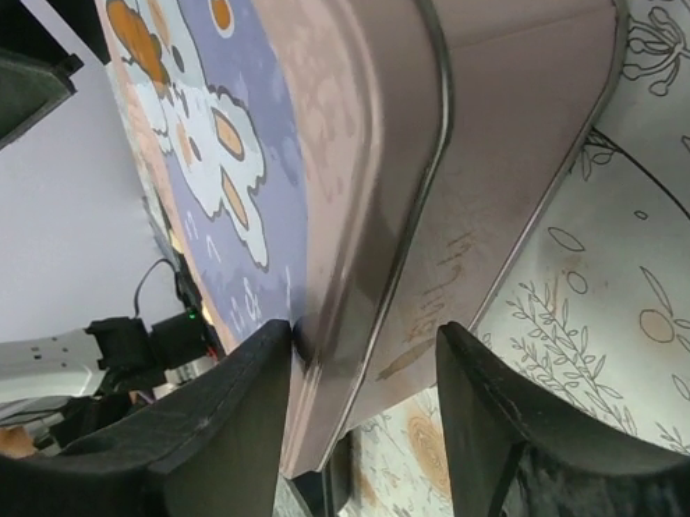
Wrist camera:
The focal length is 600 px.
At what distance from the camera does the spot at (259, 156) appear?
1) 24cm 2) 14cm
2) 14cm
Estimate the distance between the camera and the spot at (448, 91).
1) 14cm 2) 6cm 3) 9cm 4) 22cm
3) 9cm
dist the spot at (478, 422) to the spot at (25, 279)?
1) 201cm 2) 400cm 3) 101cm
3) 101cm
